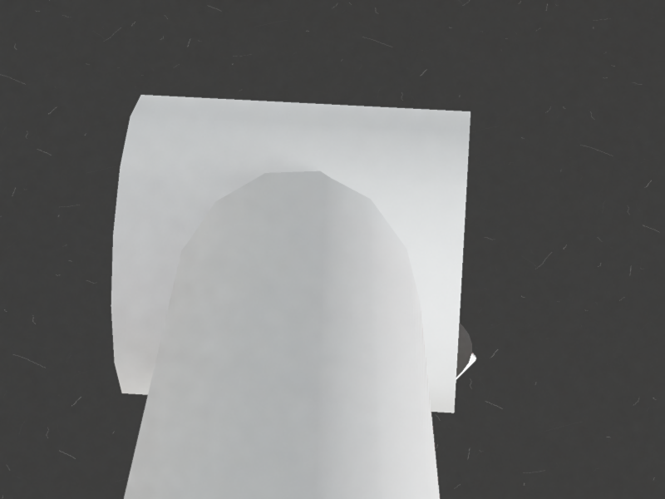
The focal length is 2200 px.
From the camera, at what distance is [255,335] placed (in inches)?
21.44

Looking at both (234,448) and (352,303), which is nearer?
(234,448)

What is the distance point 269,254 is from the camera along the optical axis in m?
0.606

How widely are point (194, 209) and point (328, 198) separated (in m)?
0.047

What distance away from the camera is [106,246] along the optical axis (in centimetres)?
262.6

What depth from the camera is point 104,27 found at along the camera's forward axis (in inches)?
113.86

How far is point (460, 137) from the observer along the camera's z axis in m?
0.695

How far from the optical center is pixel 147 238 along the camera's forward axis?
681 mm

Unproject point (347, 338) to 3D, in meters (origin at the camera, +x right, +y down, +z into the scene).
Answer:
(0.004, 0.022, 0.553)

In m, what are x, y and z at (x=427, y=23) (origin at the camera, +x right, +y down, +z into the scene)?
(0.125, -0.297, 2.894)

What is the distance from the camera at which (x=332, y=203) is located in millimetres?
658

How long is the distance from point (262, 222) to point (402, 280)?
1.74 inches

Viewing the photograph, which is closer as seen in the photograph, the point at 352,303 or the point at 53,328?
the point at 352,303

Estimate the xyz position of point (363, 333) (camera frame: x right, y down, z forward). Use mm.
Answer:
(8, 22, 561)

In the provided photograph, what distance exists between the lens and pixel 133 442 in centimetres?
242.5

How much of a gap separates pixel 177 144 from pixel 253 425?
219 mm

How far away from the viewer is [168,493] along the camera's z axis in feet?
1.543

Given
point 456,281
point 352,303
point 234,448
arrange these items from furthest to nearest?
1. point 456,281
2. point 352,303
3. point 234,448

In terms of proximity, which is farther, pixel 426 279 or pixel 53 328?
pixel 53 328

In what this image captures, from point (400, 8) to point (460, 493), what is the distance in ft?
2.609

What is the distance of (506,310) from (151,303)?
6.194ft

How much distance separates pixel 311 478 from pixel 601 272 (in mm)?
2156

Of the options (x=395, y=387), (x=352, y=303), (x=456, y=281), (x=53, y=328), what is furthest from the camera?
(x=53, y=328)
